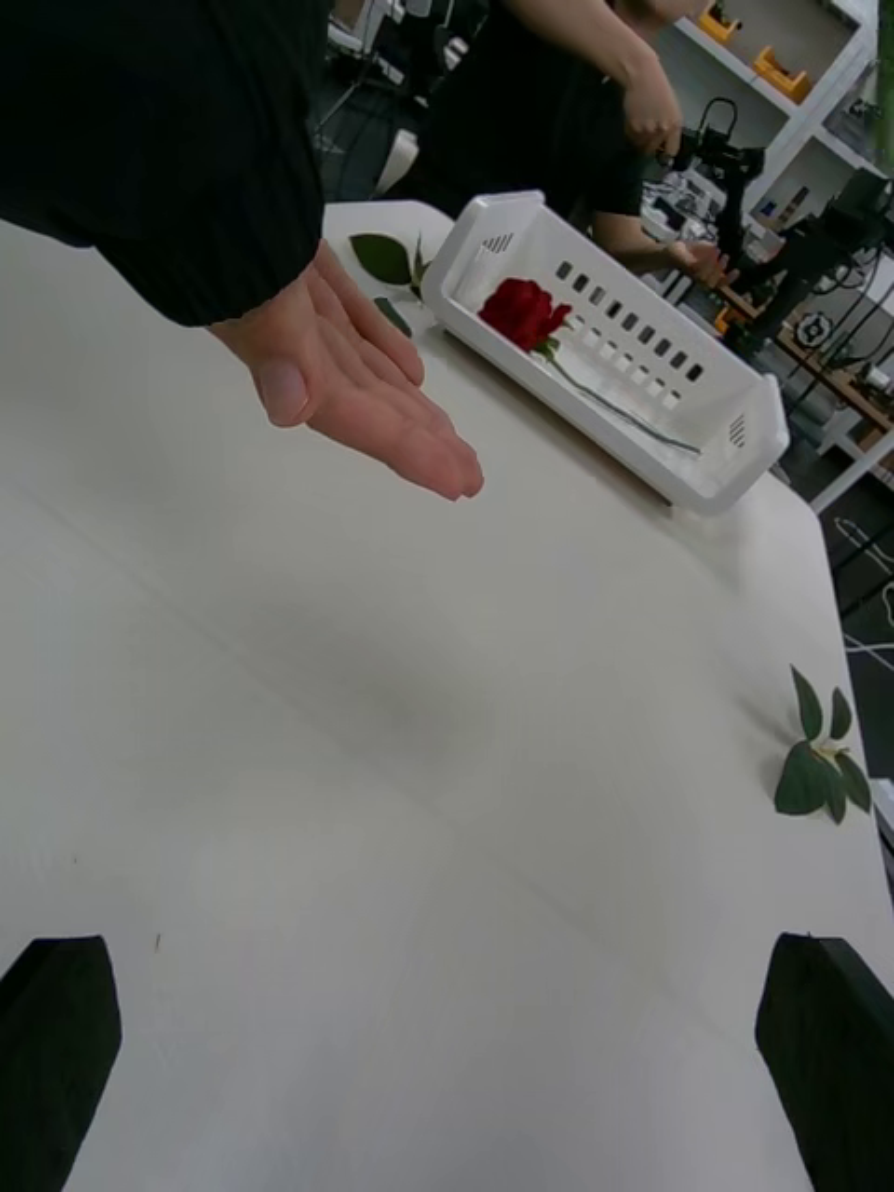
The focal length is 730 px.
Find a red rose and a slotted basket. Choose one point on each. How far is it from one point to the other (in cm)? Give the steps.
Red rose: pixel (529, 317), depth: about 70.7 cm
Slotted basket: pixel (619, 338), depth: about 89.2 cm
Gap across the image: about 13.9 cm
Depth gap = 89.2 - 70.7 = 18.5 cm
Straight-line distance = sqrt(gap across the image^2 + depth gap^2) = sqrt(13.9^2 + 18.5^2) = 23.1 cm
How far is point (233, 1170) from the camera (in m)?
0.204
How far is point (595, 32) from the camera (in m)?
1.137
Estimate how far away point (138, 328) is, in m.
0.455
